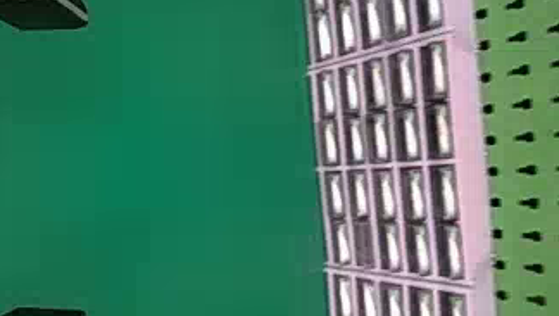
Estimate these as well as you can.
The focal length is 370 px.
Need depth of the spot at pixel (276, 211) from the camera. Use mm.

535 millimetres.

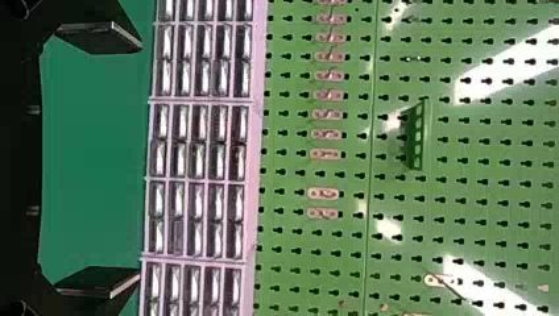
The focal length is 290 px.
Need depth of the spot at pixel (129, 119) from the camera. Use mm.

534 millimetres.

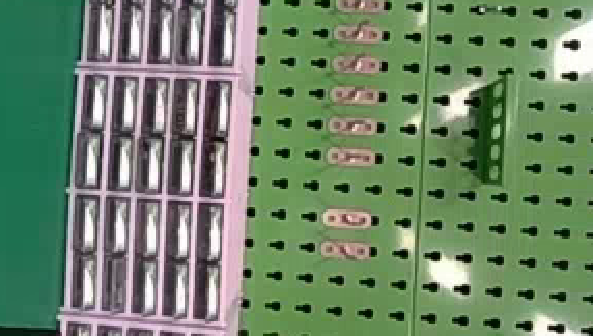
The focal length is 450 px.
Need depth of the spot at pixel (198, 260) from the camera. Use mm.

580 millimetres.

